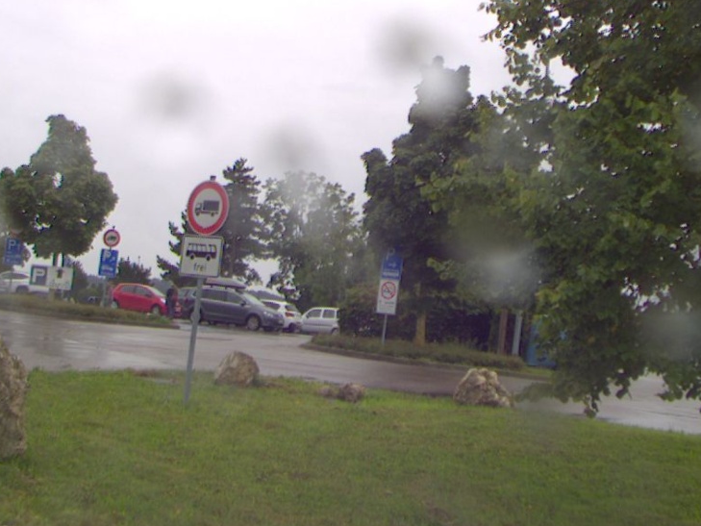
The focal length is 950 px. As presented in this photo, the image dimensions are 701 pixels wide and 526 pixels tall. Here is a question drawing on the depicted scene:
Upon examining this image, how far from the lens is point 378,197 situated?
25.8 metres

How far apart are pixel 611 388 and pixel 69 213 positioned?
27.7 metres

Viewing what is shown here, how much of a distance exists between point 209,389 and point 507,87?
6423 mm

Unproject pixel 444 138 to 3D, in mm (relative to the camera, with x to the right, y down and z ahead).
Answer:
(2444, -3109, 24896)

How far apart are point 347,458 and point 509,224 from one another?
2.78 meters

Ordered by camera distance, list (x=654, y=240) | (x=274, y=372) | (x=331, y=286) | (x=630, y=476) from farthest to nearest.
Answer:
(x=331, y=286)
(x=274, y=372)
(x=630, y=476)
(x=654, y=240)

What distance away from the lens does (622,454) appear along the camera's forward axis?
9716 millimetres

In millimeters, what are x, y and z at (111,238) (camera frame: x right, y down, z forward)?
(-8121, -781, 31998)

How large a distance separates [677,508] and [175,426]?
467 centimetres

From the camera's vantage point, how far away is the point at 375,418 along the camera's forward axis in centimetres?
1080

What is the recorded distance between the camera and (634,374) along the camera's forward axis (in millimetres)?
6388

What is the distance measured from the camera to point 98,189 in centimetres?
3218

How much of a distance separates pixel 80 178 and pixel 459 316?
13.4m

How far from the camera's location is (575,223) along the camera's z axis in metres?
6.46

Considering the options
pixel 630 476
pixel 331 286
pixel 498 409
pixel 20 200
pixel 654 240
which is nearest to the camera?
pixel 654 240

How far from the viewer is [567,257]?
23.2ft

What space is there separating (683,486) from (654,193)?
12.4ft

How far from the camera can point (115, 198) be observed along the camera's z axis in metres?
32.9

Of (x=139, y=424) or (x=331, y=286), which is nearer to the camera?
(x=139, y=424)

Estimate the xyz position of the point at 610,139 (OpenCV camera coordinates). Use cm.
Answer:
(172, -78, 637)

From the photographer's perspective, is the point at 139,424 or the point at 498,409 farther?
the point at 498,409

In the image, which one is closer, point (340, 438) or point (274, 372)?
point (340, 438)

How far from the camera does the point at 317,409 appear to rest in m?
11.4
